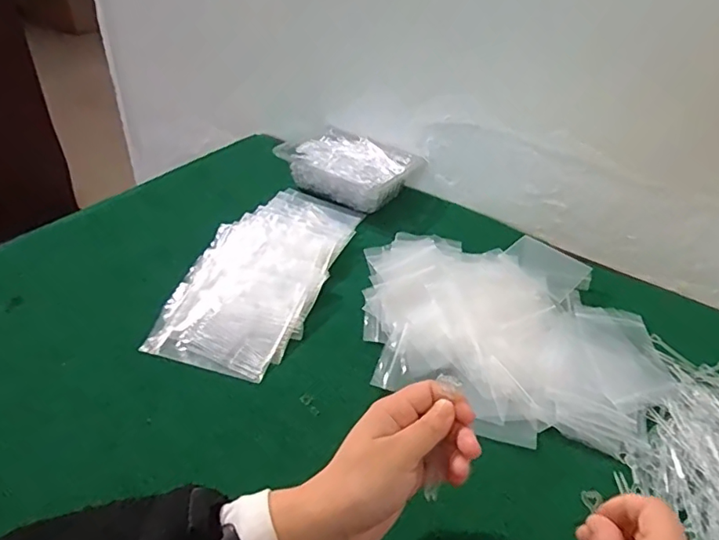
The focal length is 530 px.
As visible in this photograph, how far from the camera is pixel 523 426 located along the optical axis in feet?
1.478

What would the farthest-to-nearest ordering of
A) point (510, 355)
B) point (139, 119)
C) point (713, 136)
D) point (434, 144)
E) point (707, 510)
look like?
point (139, 119) > point (434, 144) > point (713, 136) > point (510, 355) > point (707, 510)

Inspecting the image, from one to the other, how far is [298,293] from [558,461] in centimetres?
28.4

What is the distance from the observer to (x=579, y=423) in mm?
446

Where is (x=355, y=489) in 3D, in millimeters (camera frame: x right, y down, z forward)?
(-2, 126, 308)

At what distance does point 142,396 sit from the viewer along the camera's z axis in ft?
1.539

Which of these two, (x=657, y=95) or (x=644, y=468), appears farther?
(x=657, y=95)

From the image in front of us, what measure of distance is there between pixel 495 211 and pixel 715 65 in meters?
0.288

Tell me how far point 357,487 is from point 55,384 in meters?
0.307

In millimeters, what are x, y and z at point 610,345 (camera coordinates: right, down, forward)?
(252, 76, 524)

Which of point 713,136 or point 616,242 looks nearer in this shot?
point 713,136

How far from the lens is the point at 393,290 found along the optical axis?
1.812 ft

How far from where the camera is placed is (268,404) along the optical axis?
1.525 ft

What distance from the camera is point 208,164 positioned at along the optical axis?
78.4 centimetres

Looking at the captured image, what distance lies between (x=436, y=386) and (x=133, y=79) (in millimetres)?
910

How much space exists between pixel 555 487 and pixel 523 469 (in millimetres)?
27

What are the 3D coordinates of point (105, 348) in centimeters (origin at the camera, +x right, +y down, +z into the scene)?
(-23.4, 7.3, 50.7)

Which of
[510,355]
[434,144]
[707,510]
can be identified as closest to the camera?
[707,510]

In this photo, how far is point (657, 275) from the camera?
2.042ft

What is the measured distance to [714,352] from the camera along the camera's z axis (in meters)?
0.565

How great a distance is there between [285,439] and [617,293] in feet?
1.381

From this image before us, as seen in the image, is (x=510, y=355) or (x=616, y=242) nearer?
(x=510, y=355)

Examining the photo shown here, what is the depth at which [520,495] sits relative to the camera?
0.404 metres
